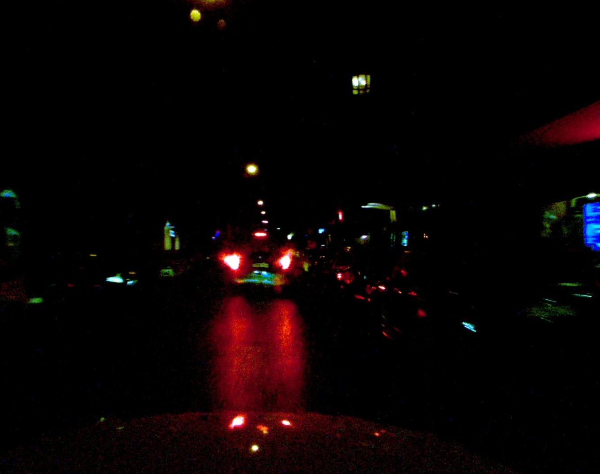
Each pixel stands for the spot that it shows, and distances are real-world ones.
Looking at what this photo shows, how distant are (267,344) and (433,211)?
1500 cm

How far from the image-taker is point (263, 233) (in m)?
13.6

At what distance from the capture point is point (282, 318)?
8843 millimetres

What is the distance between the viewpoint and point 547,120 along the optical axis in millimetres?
9135

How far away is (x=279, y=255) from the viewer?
44.2 feet

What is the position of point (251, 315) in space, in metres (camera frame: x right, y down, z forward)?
(-1.10, 1.64, 9.03)

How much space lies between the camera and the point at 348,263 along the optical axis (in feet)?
30.4

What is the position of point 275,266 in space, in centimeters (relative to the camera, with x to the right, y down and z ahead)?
(-87, 94, 1345)

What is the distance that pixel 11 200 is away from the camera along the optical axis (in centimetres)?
1304

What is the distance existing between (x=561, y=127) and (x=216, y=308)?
7.99 m

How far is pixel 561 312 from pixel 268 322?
5040mm

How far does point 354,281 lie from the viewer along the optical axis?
9.24m

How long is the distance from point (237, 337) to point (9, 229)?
1273cm

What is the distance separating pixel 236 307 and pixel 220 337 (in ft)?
10.4

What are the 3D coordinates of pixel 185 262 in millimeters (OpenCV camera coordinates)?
(-6493, 1441, 23062)

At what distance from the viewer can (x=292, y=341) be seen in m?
6.98

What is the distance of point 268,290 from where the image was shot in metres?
13.5

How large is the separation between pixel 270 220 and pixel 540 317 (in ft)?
31.2
